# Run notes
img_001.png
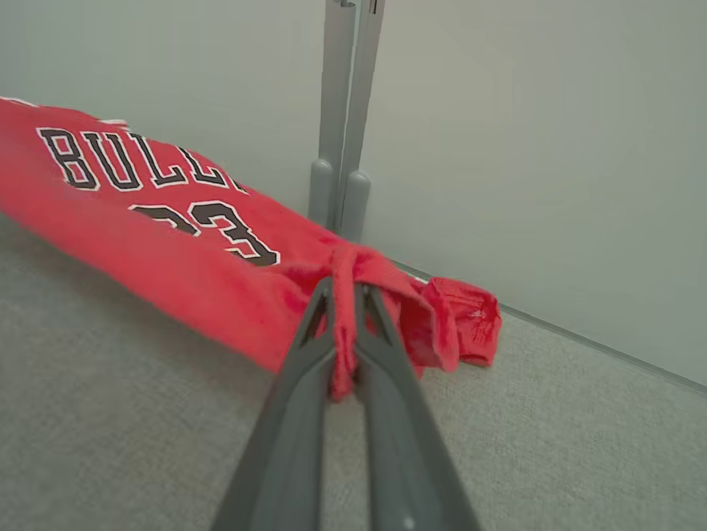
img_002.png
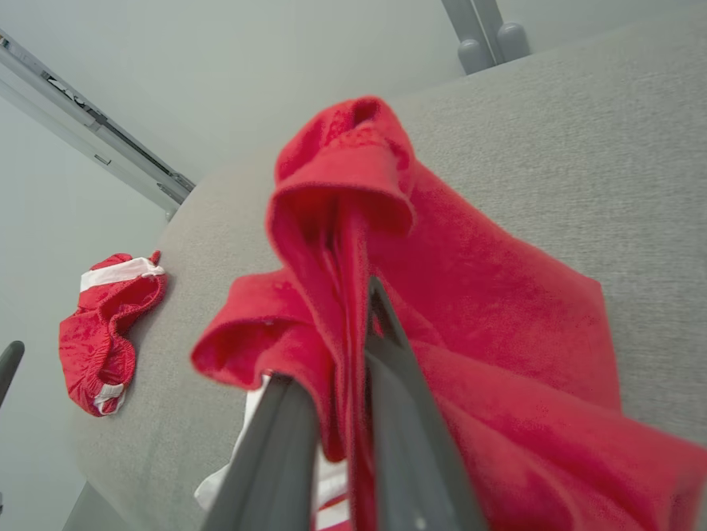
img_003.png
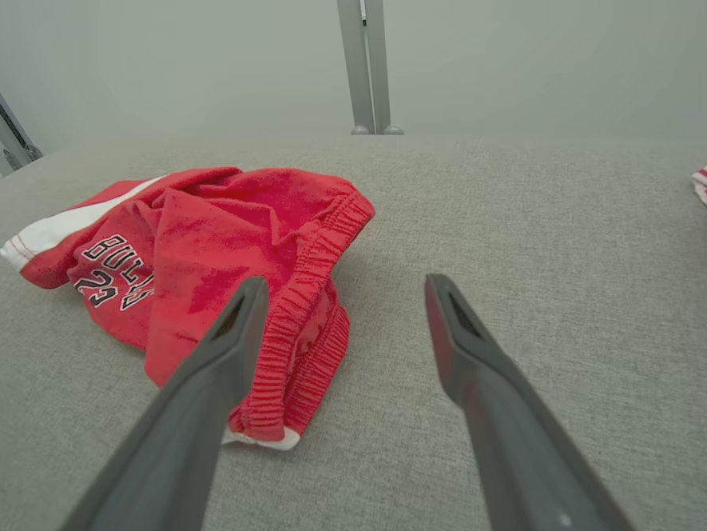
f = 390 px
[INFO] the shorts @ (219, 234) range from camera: 21.4 centimetres.
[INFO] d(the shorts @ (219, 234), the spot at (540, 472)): 19.0 centimetres.
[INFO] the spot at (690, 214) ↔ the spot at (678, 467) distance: 18.6 centimetres.
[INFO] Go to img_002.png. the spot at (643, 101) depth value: 26.1 centimetres.
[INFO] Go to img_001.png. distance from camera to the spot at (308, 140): 62.2 centimetres.
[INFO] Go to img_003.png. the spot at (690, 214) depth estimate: 27.3 centimetres.
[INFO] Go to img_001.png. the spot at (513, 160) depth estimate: 52.7 centimetres.
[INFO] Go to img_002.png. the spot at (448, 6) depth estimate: 63.2 centimetres.
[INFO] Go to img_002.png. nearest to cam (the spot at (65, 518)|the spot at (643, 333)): The spot at (643, 333).
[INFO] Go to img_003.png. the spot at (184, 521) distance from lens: 6.0 centimetres.
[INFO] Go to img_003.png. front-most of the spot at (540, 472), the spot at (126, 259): The spot at (540, 472).
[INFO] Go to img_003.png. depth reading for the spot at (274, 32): 71.3 centimetres.
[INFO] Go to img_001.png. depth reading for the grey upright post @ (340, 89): 52.2 centimetres.
